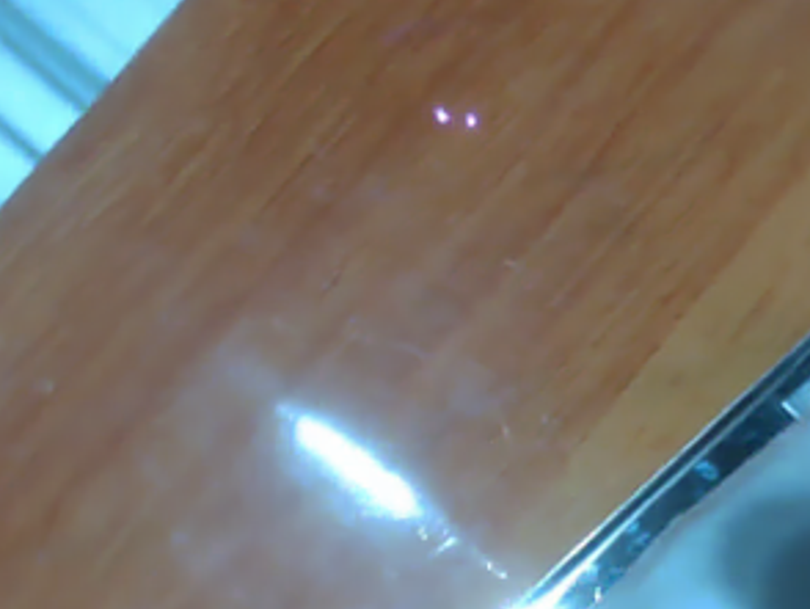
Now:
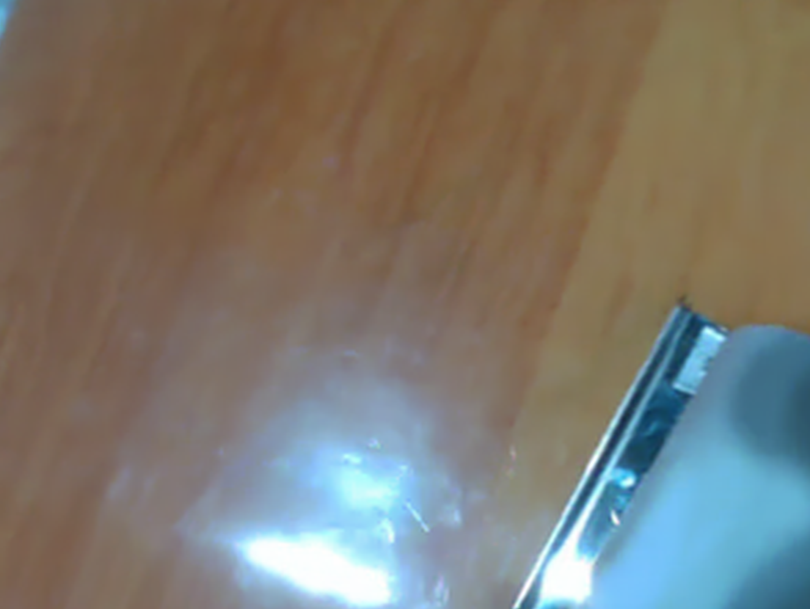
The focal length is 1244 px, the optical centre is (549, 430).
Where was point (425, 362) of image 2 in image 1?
[563, 304]
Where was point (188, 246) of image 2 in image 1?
[388, 128]
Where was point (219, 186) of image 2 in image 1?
[434, 83]
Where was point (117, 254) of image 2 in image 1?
[321, 113]
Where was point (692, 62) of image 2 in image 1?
out of view
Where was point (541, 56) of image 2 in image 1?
[762, 67]
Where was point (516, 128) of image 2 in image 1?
[718, 123]
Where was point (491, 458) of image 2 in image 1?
[593, 411]
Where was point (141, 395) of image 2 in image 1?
[299, 245]
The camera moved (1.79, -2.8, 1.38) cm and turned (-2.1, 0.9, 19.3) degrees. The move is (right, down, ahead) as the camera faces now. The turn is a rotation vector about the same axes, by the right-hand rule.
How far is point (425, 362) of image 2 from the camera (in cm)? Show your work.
In image 1: (563, 304)
Lens distortion: small
Without the rotation = (563, 304) rotated by (2.1, -0.9, -19.3) degrees = (494, 264)
Parallax in y = 264 − 362 = -98 px
Pixels from centre = 264 − 430 = -166 px
Depth = (focal length × move down − pixels from centre × move ahead) ÷ parallax = (1244 × (-2.8) − (-166) × 1.38) ÷ (-98) = (-3483.2 − (-229.08)) ÷ (-98) = -3254.12 ÷ (-98) = 33.2 cm
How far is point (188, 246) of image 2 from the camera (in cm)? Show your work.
In image 1: (388, 128)
Lens distortion: small
Without the rotation = (388, 128) rotated by (2.1, -0.9, -19.3) degrees = (267, 154)
Parallax in y = 154 − 246 = -92 px
Pixels from centre = 154 − 430 = -276 px
Depth = (focal length × move down − pixels from centre × move ahead) ÷ parallax = (1244 × (-2.8) − (-276) × 1.38) ÷ (-92) = (-3483.2 − (-380.88)) ÷ (-92) = -3102.32 ÷ (-92) = 33.7 cm
